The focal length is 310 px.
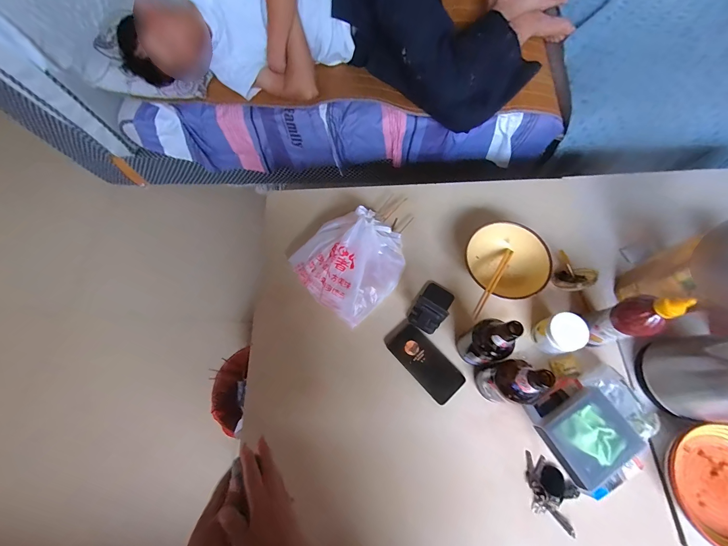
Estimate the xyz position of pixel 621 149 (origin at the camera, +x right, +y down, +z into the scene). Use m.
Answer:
(0.980, -0.471, 1.176)

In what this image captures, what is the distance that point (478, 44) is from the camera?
0.95 meters

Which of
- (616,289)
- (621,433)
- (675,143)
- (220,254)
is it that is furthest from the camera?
(220,254)

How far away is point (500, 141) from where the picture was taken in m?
1.11

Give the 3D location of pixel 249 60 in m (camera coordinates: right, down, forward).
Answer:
(-0.399, -0.742, 1.074)

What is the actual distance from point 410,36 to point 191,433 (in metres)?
1.63

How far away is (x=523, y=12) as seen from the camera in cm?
107.5

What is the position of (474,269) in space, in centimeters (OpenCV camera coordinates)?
(25.1, -0.9, 69.8)

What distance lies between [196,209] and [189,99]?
1.871 ft

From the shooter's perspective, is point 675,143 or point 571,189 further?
point 675,143

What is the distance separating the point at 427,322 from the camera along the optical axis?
62.6 cm

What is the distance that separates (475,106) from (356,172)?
19.34 inches

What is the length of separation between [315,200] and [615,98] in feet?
3.57

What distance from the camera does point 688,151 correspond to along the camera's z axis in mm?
1191

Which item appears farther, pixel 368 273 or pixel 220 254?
pixel 220 254

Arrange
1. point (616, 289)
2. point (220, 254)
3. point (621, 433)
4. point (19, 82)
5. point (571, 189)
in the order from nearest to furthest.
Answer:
point (621, 433), point (616, 289), point (571, 189), point (19, 82), point (220, 254)

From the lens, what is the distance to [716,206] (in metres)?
0.77

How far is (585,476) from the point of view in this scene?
0.50 meters

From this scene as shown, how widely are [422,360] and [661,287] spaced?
1.612 feet

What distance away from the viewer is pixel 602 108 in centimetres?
105.8

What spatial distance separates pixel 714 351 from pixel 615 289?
0.716ft

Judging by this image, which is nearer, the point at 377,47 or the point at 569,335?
the point at 569,335

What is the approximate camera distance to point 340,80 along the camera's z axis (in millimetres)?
1198
